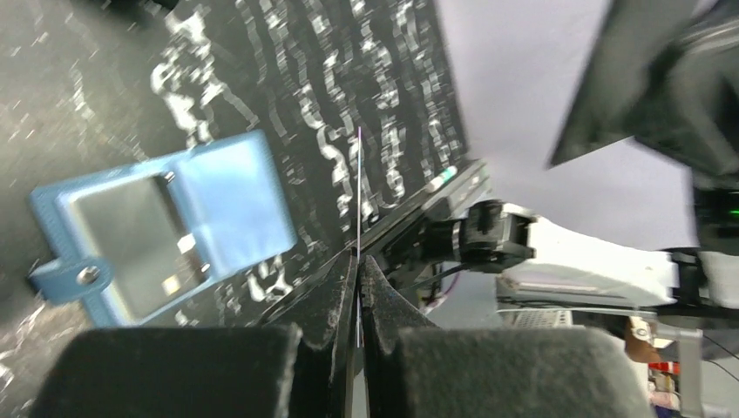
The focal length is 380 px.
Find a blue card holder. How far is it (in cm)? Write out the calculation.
Location: (160, 224)
Edge pixels: (138, 163), (175, 304)
Size in pixels = √((175 - 138)² + (304 - 163)²) = 146 px
True size ≈ 10.3 cm
Distance = focal length · true size / size in pixels = 380 · 10.3 / 146 = 26.8 cm
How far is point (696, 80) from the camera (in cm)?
13.8
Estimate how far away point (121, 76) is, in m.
0.253
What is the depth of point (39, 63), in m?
0.219
